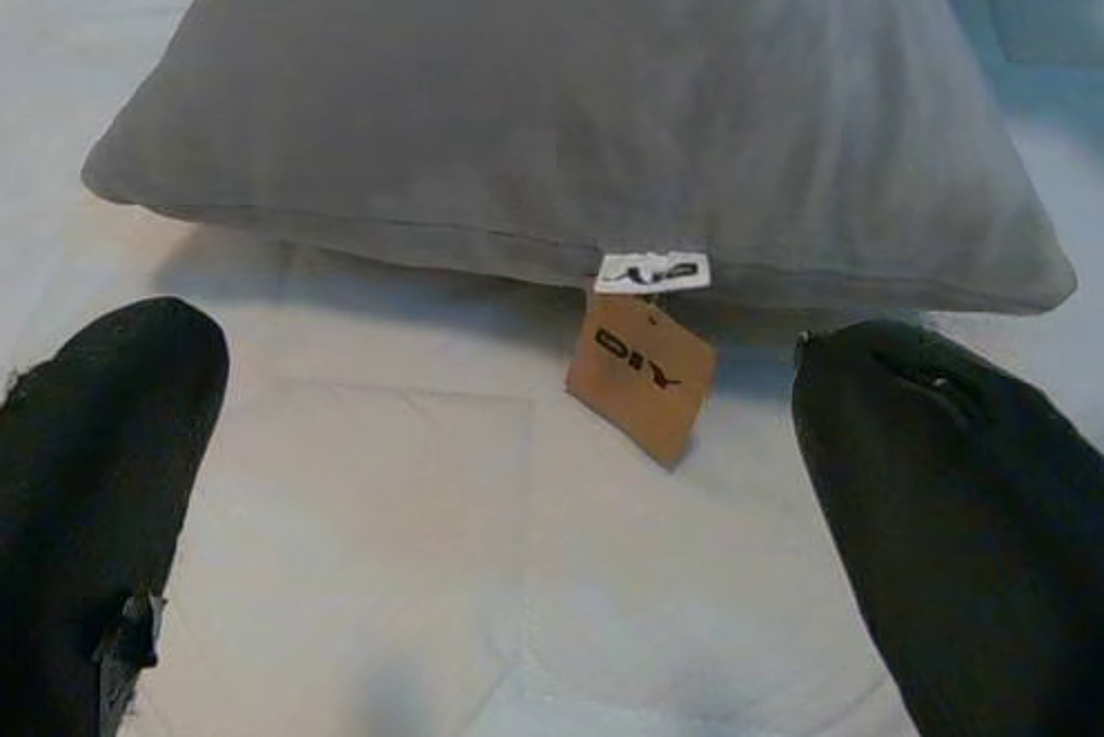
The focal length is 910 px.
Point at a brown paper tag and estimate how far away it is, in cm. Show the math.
Location: (639, 370)
Opposite edges: (581, 330), (697, 412)
Span in pixels = √((697 − 581)² + (412 − 330)²) = 142 px
True span ≈ 4.0 cm
Depth = focal length × true span ÷ span in pixels = 910 × 4.0 ÷ 142 = 25.6 cm
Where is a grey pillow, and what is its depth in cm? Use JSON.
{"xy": [557, 7], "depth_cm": 22.9}
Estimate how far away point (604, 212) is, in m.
0.24
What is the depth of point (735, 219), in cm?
22.2
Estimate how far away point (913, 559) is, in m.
0.08
